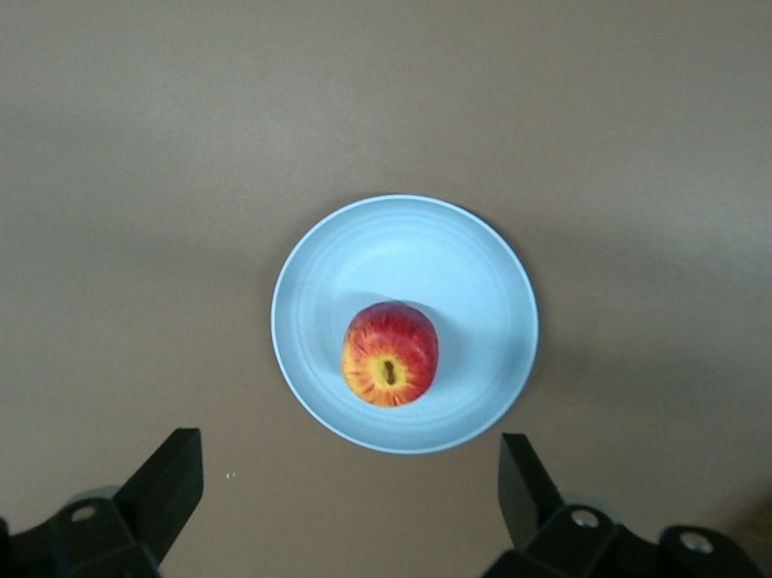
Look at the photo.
I want to know the distance between the gripper fingertips and the blue plate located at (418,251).
Options: 3.6 cm | 6.8 cm | 23.6 cm | 12.6 cm
=> 23.6 cm
Suppose you drive the end effector forward by 9 cm. Would you still come up short of the apple?
Options: Yes | No
=> Yes
How far apart sideways are the gripper tips and the apple, and in what direction?
=> right: 1.6 cm
